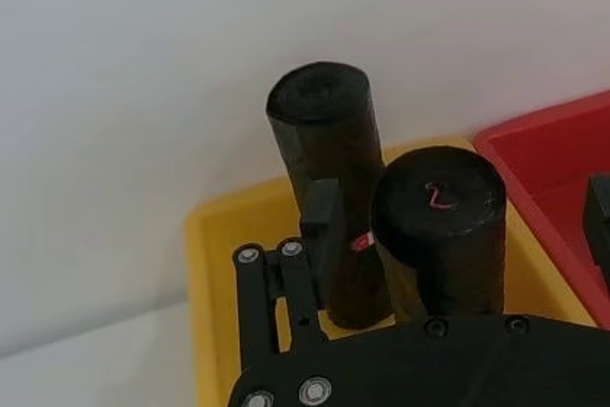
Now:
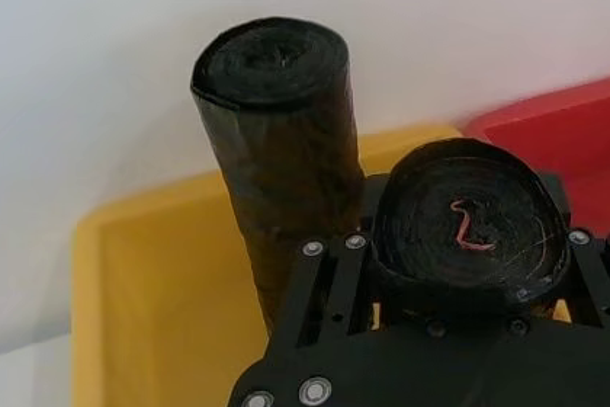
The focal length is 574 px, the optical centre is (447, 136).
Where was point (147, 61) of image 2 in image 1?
[233, 96]
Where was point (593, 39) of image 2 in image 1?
[578, 63]
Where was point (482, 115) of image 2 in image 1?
[490, 127]
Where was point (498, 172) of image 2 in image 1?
[460, 157]
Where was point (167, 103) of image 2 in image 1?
[247, 126]
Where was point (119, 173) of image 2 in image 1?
[214, 178]
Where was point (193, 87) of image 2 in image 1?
[268, 111]
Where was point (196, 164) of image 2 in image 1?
[268, 171]
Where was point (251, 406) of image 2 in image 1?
on the gripper
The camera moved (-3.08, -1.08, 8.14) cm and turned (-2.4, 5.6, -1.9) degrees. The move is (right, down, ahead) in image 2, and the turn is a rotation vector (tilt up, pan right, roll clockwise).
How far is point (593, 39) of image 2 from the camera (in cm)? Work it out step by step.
Match in image 1: (578, 63)
Lens distortion: small
Without the rotation = (578, 63) rotated by (2.4, -5.6, 1.9) degrees = (523, 43)
Shift in x = 523 - 593 = -70 px
Pixels from centre = 523 - 447 = 76 px
Depth = (focal length * move right - pixels from centre * move ahead) / shift = (574 * (-3.08) - 76 * 8.14) / (-70) = (-1767.92 - 618.64) / (-70) = -2386.56 / (-70) = 34.1 cm
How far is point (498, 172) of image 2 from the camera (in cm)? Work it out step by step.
Match in image 1: (460, 157)
Lens distortion: small
Without the rotation = (460, 157) rotated by (2.4, -5.6, 1.9) degrees = (404, 132)
Shift in x = 404 - 498 = -94 px
Pixels from centre = 404 - 447 = -43 px
Depth = (focal length * move right - pixels from centre * move ahead) / shift = (574 * (-3.08) - (-43) * 8.14) / (-94) = (-1767.92 - (-350.02)) / (-94) = -1417.9 / (-94) = 15.1 cm
